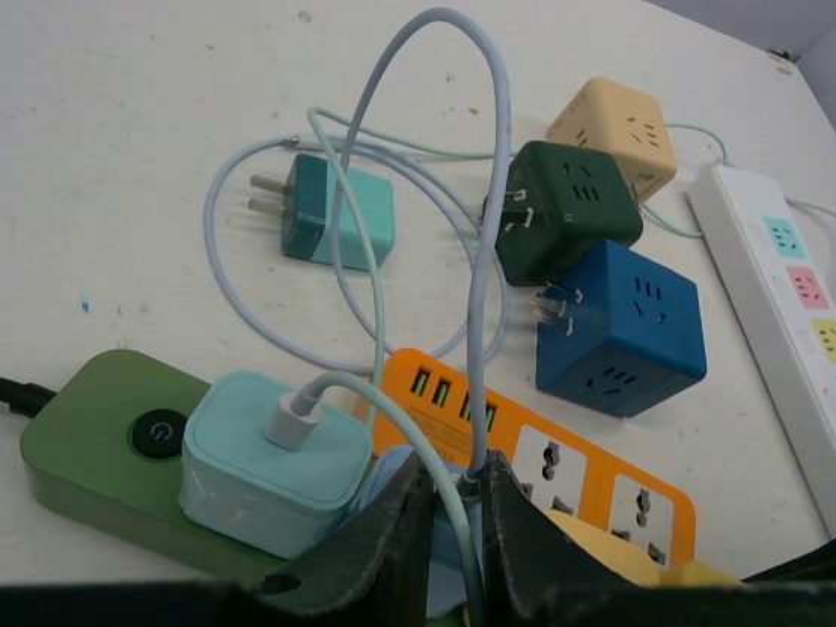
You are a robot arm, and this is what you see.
Operator: Suppose a pointer is wrongly resting on the loose teal plug instead of the blue cube at <618, 330>. To fix it, should it slide right or left in the picture?
A. right B. left
Robot: A. right
Operator: Hauling the teal adapter over to the blue cube at <618, 330>, which side of the teal adapter is the trailing side, right or left?
A. right B. left
Robot: B. left
Operator: Horizontally in the camera view, the space between the white strip at <814, 344> and the loose teal plug lies on which side of the white strip at <814, 344>, right or left?
A. left B. right
Robot: A. left
Operator: Pushing the green strip at <92, 436> from its left side in the image, would it travel toward the edge or the middle of the photo?
A. the edge B. the middle
Robot: B. the middle
Operator: Interpolating halfway from the teal adapter toward the white strip at <814, 344>, is the new point to the left or right of where you started?
A. right B. left
Robot: A. right
Operator: If you cut the photo in half but wanted to keep the tan cube at <609, 127>, which half would you keep, right or left?
A. left B. right
Robot: B. right
